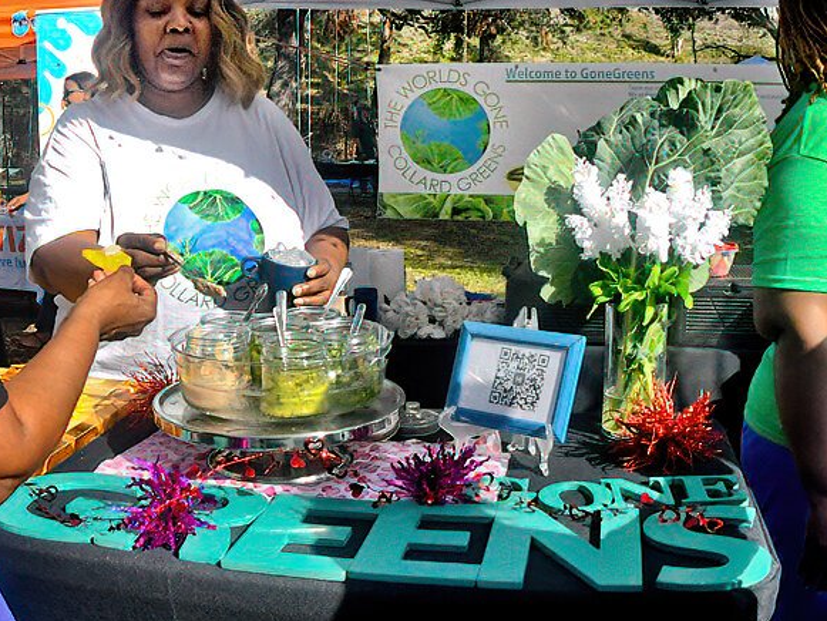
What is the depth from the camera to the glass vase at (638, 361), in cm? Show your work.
Opposite edges: (616, 304), (612, 435)
True size parallel to the image plane ≈ 23.6 cm
Apparent size = √((616 − 612)² + (435 − 304)²) = 131 px
Focal length ≈ 1260 px
Distance = focal length × true size ÷ apparent size = 1260 × 23.6 ÷ 131 = 227.0 cm
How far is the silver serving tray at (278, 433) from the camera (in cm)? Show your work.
Opposite edges: (153, 418), (401, 417)
True size parallel to the image plane ≈ 37.5 cm
Apparent size = √((401 − 153)² + (418 − 417)²) = 248 px
Distance = focal length × true size ÷ apparent size = 1260 × 37.5 ÷ 248 = 190.5 cm
